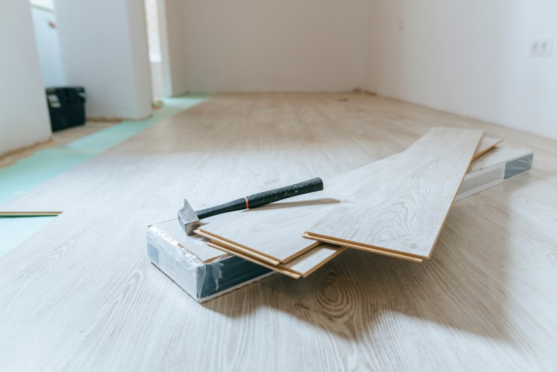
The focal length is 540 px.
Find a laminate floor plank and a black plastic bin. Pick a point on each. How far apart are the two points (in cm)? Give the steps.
Laminate floor plank: pixel (297, 215), depth ≈ 122.5 cm
Black plastic bin: pixel (66, 107), depth ≈ 315.8 cm
Difference in the image plane ≈ 138.0 cm
Depth difference = 315.8 − 122.5 = 193.3 cm
Total distance = √(difference in the image plane² + depth difference²) = √(138.0² + 193.3²) = 237.5 cm
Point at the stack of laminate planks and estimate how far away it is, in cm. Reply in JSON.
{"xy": [359, 209], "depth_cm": 119.8}
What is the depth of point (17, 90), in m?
2.447
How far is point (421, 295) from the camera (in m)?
1.067
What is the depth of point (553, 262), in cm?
118.5
